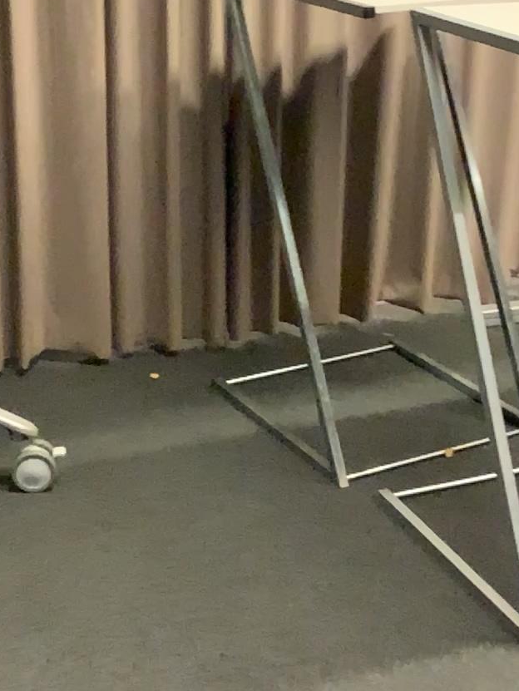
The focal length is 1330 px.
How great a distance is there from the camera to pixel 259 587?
268 cm

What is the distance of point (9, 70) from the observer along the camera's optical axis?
3.23m

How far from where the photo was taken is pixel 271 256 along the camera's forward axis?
147 inches

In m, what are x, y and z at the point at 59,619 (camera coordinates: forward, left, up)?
(2.57, 0.38, -0.51)

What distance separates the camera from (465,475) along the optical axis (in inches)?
121

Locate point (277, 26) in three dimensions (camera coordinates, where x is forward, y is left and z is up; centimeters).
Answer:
(350, -5, 86)

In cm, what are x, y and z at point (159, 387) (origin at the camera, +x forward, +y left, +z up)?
(349, 26, -11)

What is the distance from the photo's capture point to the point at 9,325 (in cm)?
351

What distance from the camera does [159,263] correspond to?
361 centimetres

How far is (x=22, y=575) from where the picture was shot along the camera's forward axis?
8.84 feet

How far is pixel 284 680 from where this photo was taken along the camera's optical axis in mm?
2417

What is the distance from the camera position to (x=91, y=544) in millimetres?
2813
